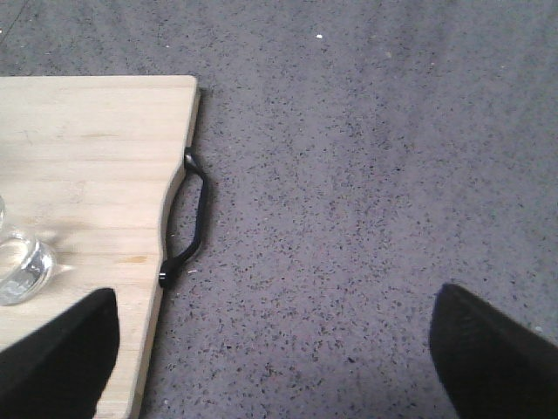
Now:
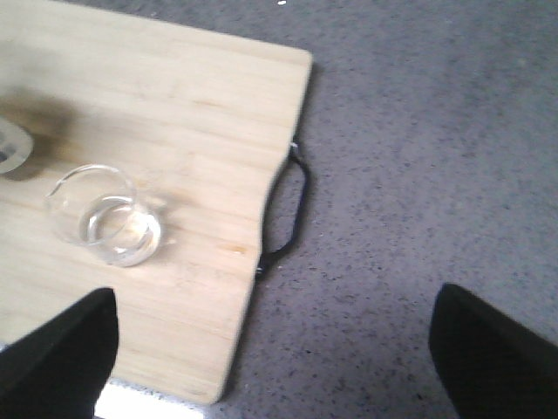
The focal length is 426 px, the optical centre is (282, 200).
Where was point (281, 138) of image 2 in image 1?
[174, 150]
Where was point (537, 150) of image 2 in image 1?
[417, 119]
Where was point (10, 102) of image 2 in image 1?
out of view
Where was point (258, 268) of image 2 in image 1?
[161, 273]
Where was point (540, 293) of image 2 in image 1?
[449, 237]
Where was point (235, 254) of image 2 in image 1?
[135, 264]
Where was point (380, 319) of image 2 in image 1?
[299, 297]
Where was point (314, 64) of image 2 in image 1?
[201, 87]
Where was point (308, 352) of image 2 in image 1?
[228, 347]
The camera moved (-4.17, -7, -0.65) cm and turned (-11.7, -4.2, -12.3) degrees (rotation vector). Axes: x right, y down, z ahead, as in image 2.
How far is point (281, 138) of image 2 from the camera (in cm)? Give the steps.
Match in image 1: (174, 150)
Lens distortion: small
With the camera's turn undone = (174, 150) rotated by (11.7, 4.2, 12.3) degrees = (225, 41)
Disparity in y = 41 - 138 = -97 px
Pixels from centre = 41 - 200 = -159 px
Depth = (focal length * move down - pixels from centre * move ahead) / disparity = (426 * (-7) - (-159) * (-0.65)) / (-97) = (-2982 - 103.35) / (-97) = -3085.35 / (-97) = 31.8 cm
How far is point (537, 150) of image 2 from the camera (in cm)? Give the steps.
Match in image 1: (417, 119)
Lens distortion: small
With the camera's turn undone = (417, 119) rotated by (11.7, 4.2, 12.3) degrees = (486, 59)
Disparity in y = 59 - 150 = -91 px
Pixels from centre = 59 - 200 = -141 px
Depth = (focal length * move down - pixels from centre * move ahead) / disparity = (426 * (-7) - (-141) * (-0.65)) / (-91) = (-2982 - 91.65) / (-91) = -3073.65 / (-91) = 33.8 cm
